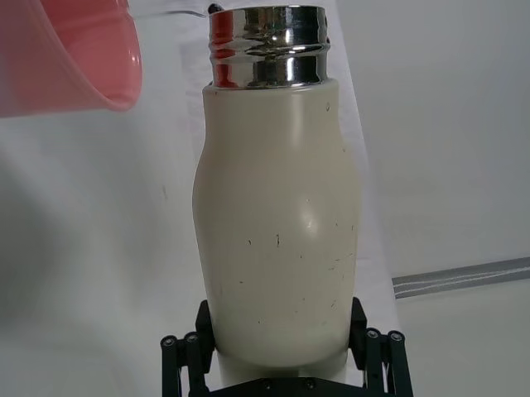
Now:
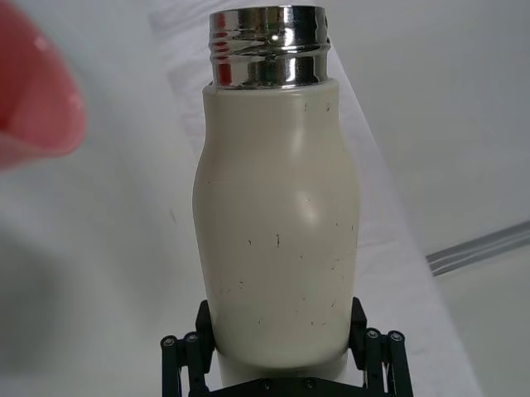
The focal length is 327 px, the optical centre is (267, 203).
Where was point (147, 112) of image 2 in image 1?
[156, 82]
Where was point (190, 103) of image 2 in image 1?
[196, 82]
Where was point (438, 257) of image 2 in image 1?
[401, 281]
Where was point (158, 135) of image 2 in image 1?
[163, 107]
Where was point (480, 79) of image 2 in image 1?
[471, 124]
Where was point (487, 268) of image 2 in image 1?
[442, 299]
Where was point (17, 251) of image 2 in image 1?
[21, 197]
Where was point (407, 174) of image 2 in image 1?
[388, 198]
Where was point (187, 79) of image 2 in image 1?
[198, 57]
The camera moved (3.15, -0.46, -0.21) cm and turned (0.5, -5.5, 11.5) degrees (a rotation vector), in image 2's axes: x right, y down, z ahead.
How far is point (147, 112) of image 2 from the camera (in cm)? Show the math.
Match in image 1: (156, 82)
Lens distortion: small
Without the rotation = (156, 82) rotated by (-0.5, 5.5, -11.5) degrees = (169, 109)
Shift in x = 169 - 147 = 22 px
Pixels from centre = 169 - 267 = -98 px
Depth = (focal length * move right - pixels from centre * move ahead) / shift = (327 * 3.15 - (-98) * (-0.21)) / 22 = (1030.05 - 20.58) / 22 = 1009.47 / 22 = 45.9 cm
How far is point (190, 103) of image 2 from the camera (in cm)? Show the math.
Match in image 1: (196, 82)
Lens distortion: small
Without the rotation = (196, 82) rotated by (-0.5, 5.5, -11.5) degrees = (206, 101)
Shift in x = 206 - 190 = 16 px
Pixels from centre = 206 - 267 = -61 px
Depth = (focal length * move right - pixels from centre * move ahead) / shift = (327 * 3.15 - (-61) * (-0.21)) / 16 = (1030.05 - 12.81) / 16 = 1017.24 / 16 = 63.6 cm
